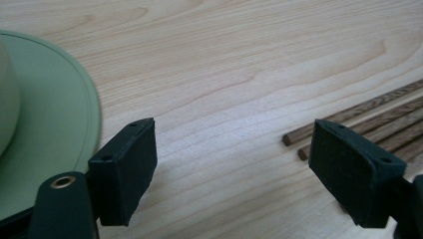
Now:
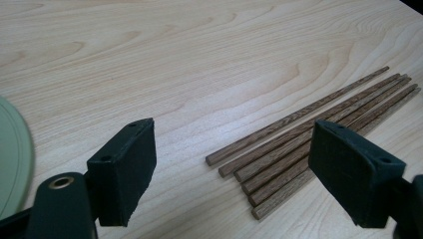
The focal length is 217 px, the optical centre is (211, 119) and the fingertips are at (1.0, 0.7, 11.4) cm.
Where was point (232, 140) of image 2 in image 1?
[311, 120]
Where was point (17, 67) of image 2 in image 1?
[85, 29]
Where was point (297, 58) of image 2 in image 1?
[382, 34]
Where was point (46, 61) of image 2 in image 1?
[111, 25]
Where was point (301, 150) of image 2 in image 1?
[400, 138]
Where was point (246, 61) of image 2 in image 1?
[321, 35]
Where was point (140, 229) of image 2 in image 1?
[211, 208]
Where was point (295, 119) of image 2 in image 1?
[388, 102]
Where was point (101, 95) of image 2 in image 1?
[165, 61]
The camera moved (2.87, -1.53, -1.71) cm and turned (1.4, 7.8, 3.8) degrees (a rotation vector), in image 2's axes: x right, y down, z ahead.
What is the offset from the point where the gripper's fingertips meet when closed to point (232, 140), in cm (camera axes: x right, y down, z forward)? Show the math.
Same point in image 1: (311, 120)
Lens distortion: small
With the camera's turn undone = (311, 120) rotated by (-1.4, -7.8, -3.8) degrees = (277, 120)
Disparity in x = 277 - 232 = 45 px
Pixels from centre = 277 - 211 = 66 px
Depth = (focal length * move right - pixels from centre * move ahead) / disparity = (217 * 2.87 - 66 * (-1.71)) / 45 = (622.79 - (-112.86)) / 45 = 735.65 / 45 = 16.3 cm
Right of the camera = (x - centre x) * depth / focal length = (232 - 211) * 16.3 / 217 = 1.6 cm
Down from the camera = (y - centre y) * depth / focal length = (140 - 119) * 16.3 / 217 = 1.6 cm
From the fingertips = (right, down, depth) - fingertips = (1.6, 1.6, 16.3) - (1.0, 0.7, 11.4) = (0.6, 0.9, 4.9) cm
Between the fingers? no
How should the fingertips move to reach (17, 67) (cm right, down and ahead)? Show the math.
Same point in image 1: (85, 29)
Lens distortion: small
With the camera's turn undone = (85, 29) rotated by (-1.4, -7.8, -3.8) degrees = (37, 37)
Disparity in y = 37 - 67 = -30 px
Pixels from centre = 37 - 119 = -82 px
Depth = (focal length * move down - pixels from centre * move ahead) / disparity = (217 * (-1.53) - (-82) * (-1.71)) / (-30) = (-332.01 - 140.22) / (-30) = -472.23 / (-30) = 15.7 cm
Right of the camera ≈ -14.2 cm
Down from the camera ≈ -3.9 cm
From the fingertips = (right, down, depth) - fingertips = (-14.2, -3.9, 15.7) - (1.0, 0.7, 11.4) = (-15.2, -4.6, 4.3) cm
Between the fingers? no
